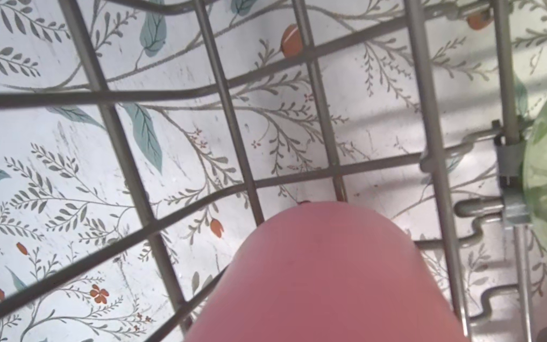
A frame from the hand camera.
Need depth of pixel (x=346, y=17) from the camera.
6.5 in, roughly.
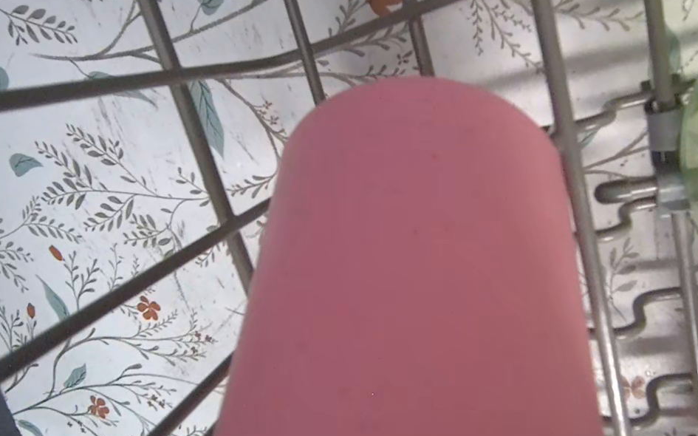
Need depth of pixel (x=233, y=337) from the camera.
10.6 in, roughly.
